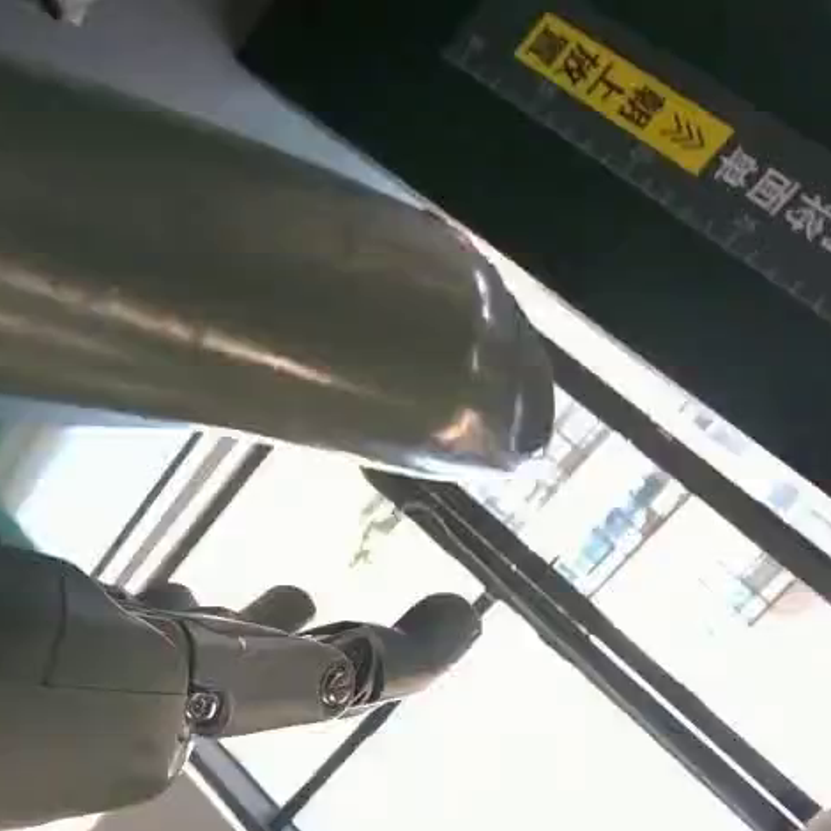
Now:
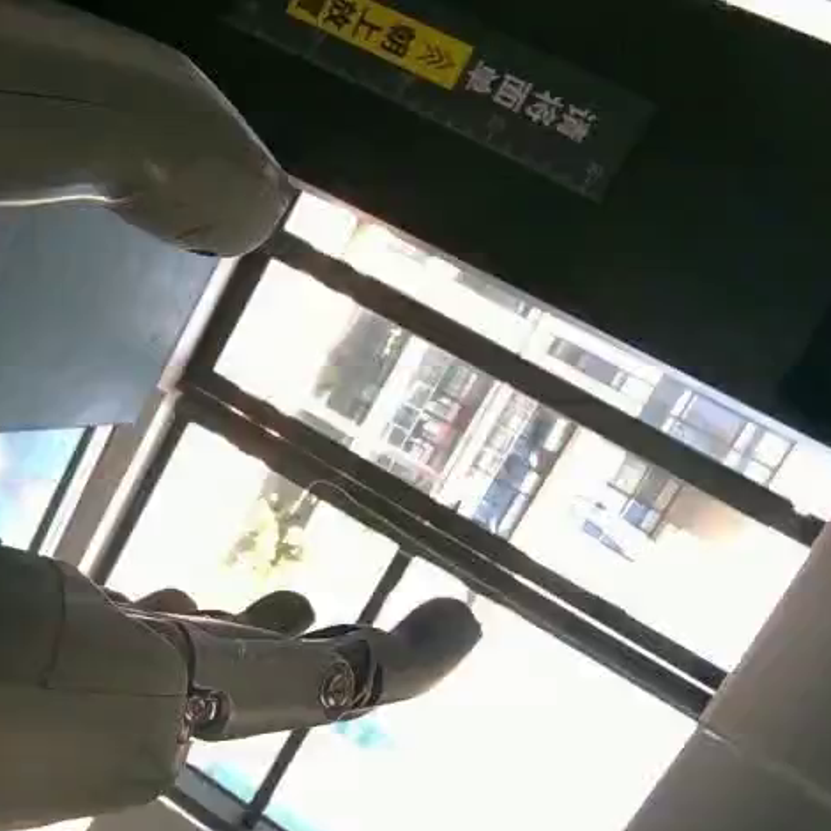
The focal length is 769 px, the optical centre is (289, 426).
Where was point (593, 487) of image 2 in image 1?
[698, 561]
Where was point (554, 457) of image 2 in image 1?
[661, 520]
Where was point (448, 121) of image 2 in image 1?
[683, 211]
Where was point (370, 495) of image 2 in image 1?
[460, 527]
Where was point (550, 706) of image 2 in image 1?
[607, 781]
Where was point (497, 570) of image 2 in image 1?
[575, 628]
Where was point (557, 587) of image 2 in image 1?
[639, 660]
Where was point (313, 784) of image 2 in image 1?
[345, 800]
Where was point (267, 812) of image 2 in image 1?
[296, 818]
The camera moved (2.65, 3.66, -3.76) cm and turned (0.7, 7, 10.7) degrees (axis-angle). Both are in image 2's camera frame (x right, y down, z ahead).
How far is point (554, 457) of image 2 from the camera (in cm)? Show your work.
Same point in image 1: (661, 520)
Lens distortion: small
Without the rotation = (661, 520) rotated by (-0.7, -7, -10.7) degrees = (563, 466)
Parallax in x = 563 - 554 = 9 px, too small to triangulate
Depth by eye ≈ 245.1 cm
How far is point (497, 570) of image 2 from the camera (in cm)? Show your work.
Same point in image 1: (575, 628)
Lens distortion: small
Without the rotation = (575, 628) rotated by (-0.7, -7, -10.7) degrees = (505, 584)
Parallax in y = 584 - 570 = 14 px
Pixels from centre = 584 - 426 = 158 px
Depth = (focal length * move down - pixels from centre * move ahead) / parallax = (769 * 3.66 - 158 * (-3.76)) / 14 = (2814.54 - (-594.08)) / 14 = 3408.62 / 14 = 243.5 cm
